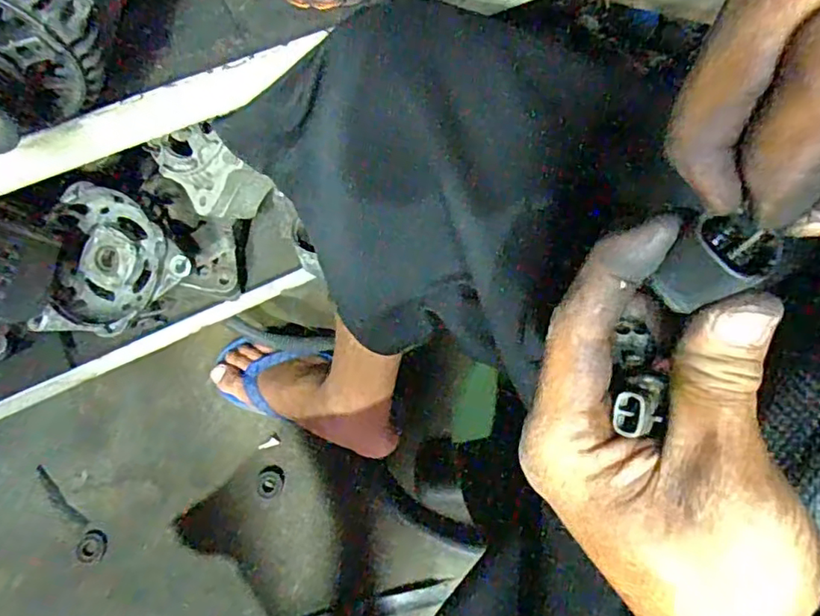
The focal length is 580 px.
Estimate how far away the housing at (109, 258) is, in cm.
56.9
